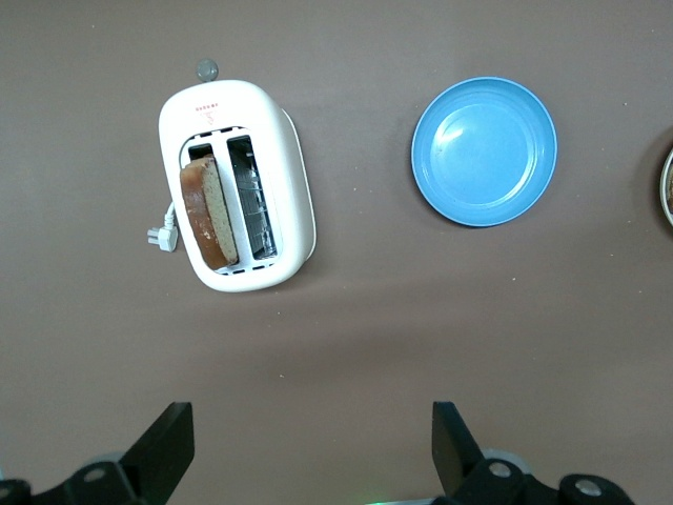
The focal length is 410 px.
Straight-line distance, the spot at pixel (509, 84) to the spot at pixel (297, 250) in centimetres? About 36.5 centimetres
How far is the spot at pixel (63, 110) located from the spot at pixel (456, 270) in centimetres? About 60.7 centimetres
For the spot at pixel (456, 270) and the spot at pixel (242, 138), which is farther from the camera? The spot at pixel (456, 270)
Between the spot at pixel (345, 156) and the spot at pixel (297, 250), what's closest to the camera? The spot at pixel (297, 250)
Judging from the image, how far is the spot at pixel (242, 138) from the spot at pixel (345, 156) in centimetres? About 18.7 centimetres
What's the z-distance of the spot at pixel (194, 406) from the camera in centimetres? About 63.8 centimetres
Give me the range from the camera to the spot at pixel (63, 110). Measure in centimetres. About 57.0 centimetres
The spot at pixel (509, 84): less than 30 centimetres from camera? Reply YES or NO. NO
